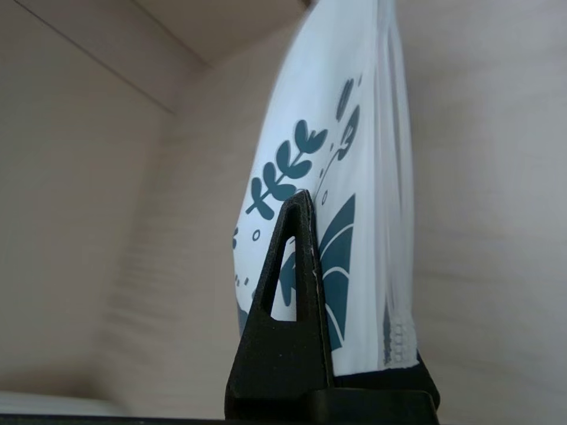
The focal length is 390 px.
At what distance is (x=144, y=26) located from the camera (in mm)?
393

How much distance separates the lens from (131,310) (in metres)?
0.302

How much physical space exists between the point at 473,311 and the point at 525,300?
0.72 inches

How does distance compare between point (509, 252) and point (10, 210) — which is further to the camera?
point (10, 210)

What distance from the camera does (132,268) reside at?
0.328 metres

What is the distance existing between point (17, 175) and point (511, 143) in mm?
341

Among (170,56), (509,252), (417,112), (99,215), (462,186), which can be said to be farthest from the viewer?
(170,56)

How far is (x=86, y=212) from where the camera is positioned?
0.334 m

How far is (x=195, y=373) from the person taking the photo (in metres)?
0.230

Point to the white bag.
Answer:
[336, 177]

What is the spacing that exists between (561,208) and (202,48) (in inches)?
14.01

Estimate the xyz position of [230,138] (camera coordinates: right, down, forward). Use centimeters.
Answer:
(-4.3, -6.1, 31.5)

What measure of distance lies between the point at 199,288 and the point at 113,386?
10.2cm

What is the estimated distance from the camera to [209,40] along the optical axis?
0.386 metres

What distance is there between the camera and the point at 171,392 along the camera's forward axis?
0.774 ft

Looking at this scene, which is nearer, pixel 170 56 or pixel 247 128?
pixel 247 128

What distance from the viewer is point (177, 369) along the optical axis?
9.52 inches

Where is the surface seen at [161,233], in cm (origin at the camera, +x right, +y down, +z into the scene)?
(-10.3, 1.8, 32.1)
